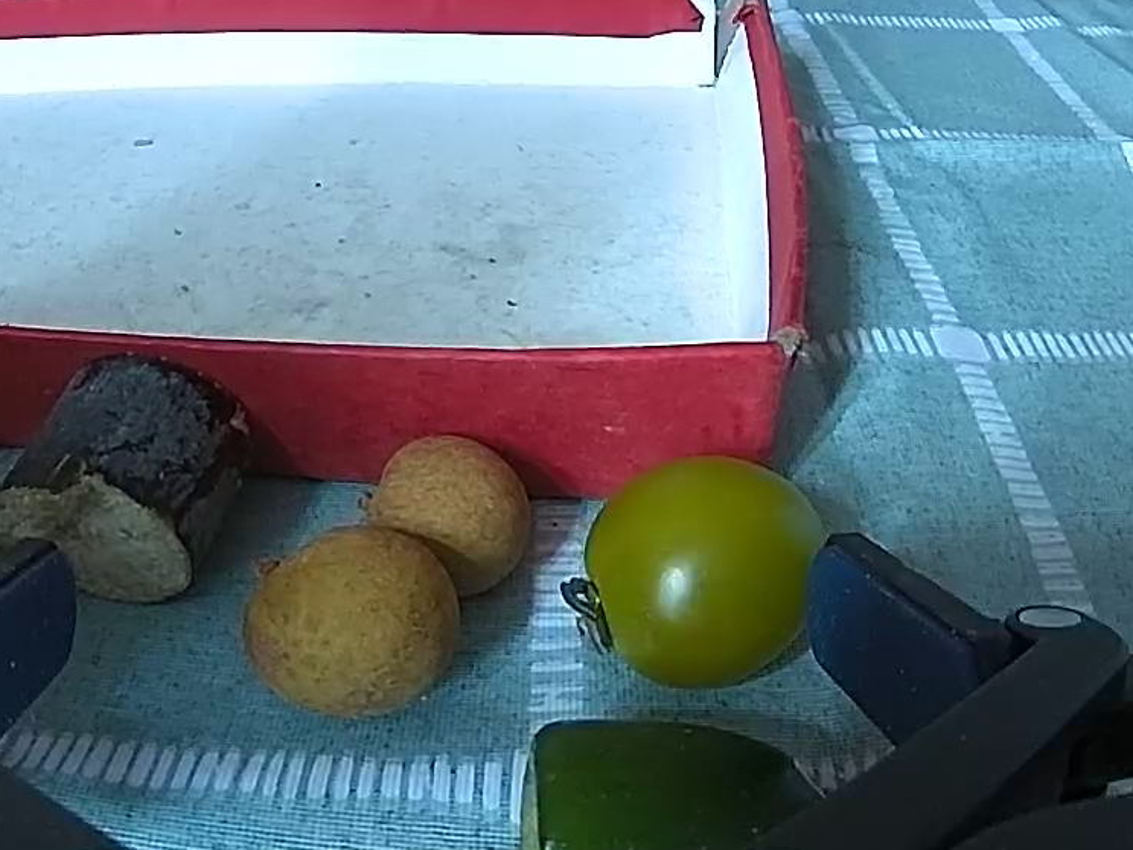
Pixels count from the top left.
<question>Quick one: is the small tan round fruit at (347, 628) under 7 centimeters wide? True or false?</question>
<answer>True</answer>
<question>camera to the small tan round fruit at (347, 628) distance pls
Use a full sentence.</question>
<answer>The distance from the camera to the small tan round fruit at (347, 628) comes out to 14.8 centimeters.</answer>
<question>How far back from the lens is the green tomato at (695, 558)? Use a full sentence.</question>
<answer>The range from the camera to the green tomato at (695, 558) is 14.9 centimeters.</answer>
